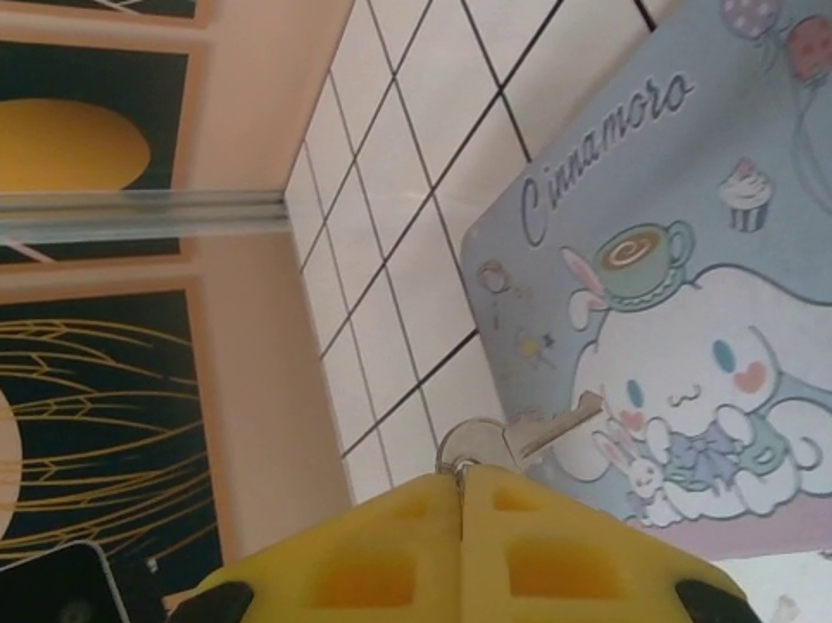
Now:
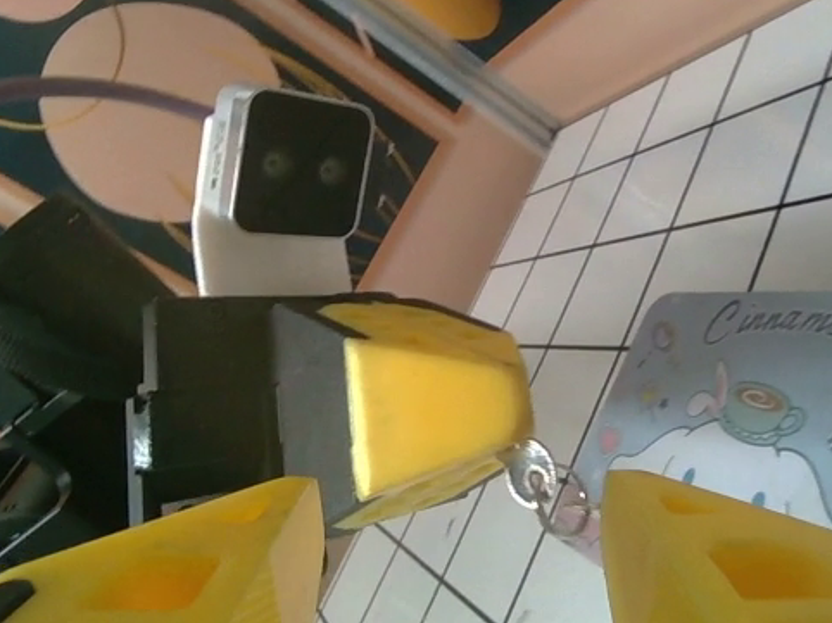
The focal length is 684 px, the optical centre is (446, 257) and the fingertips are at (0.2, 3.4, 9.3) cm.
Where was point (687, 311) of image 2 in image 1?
[494, 233]
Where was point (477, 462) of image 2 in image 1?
out of view
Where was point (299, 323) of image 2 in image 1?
out of view
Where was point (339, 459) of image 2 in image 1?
out of view
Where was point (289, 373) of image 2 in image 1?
out of view
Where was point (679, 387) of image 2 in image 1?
[548, 311]
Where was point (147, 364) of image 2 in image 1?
out of view
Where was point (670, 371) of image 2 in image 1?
[528, 304]
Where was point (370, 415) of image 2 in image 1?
out of view
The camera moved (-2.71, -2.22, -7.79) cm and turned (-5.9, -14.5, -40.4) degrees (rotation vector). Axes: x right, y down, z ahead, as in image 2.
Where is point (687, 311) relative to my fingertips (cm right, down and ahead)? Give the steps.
In image 1: (494, 233)
Lens distortion: small
Corrected for the turn = (494, 233) rotated by (5.9, 14.5, 40.4) degrees = (691, 265)
Disparity in y = 265 - 311 = -46 px
Pixels from centre = 265 - 257 = 8 px
Depth = (focal length * move down - pixels from centre * move ahead) / disparity = (684 * (-2.22) - 8 * (-7.79)) / (-46) = (-1518.48 - (-62.32)) / (-46) = -1456.16 / (-46) = 31.7 cm
Right of the camera = (x - centre x) * depth / focal length = (687 - 446) * 31.7 / 684 = 11.2 cm
Down from the camera = (y - centre y) * depth / focal length = (311 - 257) * 31.7 / 684 = 2.5 cm
From the fingertips = (right, down, depth) - fingertips = (11.2, 2.5, 31.7) - (0.2, 3.4, 9.3) = (11.0, -0.9, 22.4) cm
Between the fingers? no
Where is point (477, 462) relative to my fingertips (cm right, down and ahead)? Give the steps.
In image 1: out of view, so can't triangulate
Depth ~ 14.6 cm
Right of the camera = (x - centre x) * depth / focal length = (477 - 446) * 14.6 / 684 = 0.7 cm
Down from the camera = (y - centre y) * depth / focal length = (462 - 257) * 14.6 / 684 = 4.4 cm
From the fingertips = (right, down, depth) - fingertips = (0.7, 4.4, 14.6) - (0.2, 3.4, 9.3) = (0.5, 1.0, 5.3) cm
Between the fingers? no
